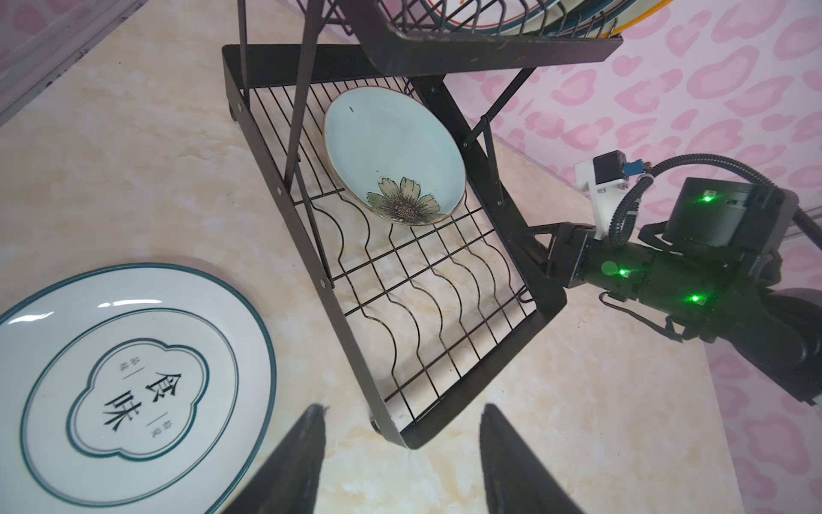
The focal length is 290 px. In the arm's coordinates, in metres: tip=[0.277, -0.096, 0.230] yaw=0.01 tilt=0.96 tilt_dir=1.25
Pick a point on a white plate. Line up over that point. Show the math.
White plate: at (133, 391)
Going straight down, the gripper lands at: (300, 404)
Error right in the picture: about -0.130 m
Error up in the picture: about 0.011 m
Picture right, in the arm's axes = (cos(yaw), sin(yaw)) = (cos(0.01), sin(0.01)) = (1.000, 0.010)
Picture up, in the arm's axes = (-sin(yaw), cos(yaw)) = (-0.010, 1.000)
Move = error right * picture right + error up * picture up = -0.130 * (1.000, 0.010) + 0.011 * (-0.010, 1.000) = (-0.130, 0.010) m
Target = tip + move = (0.277, -0.096) + (-0.130, 0.010) = (0.147, -0.086) m
Length of the move = sqrt((-0.130)^2 + 0.010^2) = 0.130 m
Lined up to begin with (within 0.02 m)? 0.130 >= 0.02, so no
